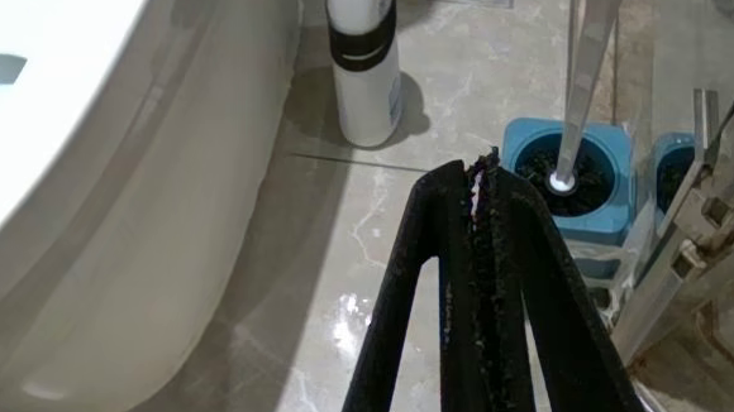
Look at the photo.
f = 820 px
How far from the camera would you say the brush at (596, 28) is? No need to be exact. Use a full sentence.
=> By my estimate, the brush at (596, 28) is 0.47 meters from the camera.
Would you say pixel (361, 97) sits under 1.1 meters away from the camera?
=> yes
Please tell me the depth of pixel (71, 158) as seen from the camera. No need to be exact. Tell me briefly.
=> Along the camera's viewing axis, pixel (71, 158) is 0.39 meters out.
